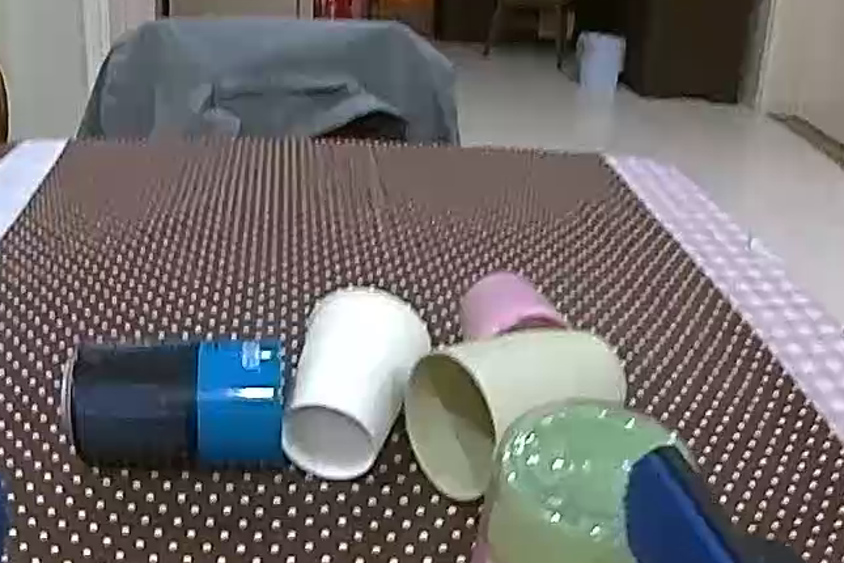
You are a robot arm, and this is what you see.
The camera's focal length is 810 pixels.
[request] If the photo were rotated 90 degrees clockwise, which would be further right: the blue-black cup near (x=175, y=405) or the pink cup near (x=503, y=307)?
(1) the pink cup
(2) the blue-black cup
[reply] (1) the pink cup
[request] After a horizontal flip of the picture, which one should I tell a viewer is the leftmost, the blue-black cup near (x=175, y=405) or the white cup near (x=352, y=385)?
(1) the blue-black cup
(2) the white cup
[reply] (2) the white cup
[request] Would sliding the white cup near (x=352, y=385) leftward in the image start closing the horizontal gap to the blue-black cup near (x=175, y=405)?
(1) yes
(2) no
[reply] (1) yes
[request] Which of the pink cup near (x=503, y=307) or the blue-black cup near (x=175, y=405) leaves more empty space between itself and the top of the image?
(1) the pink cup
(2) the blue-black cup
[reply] (2) the blue-black cup
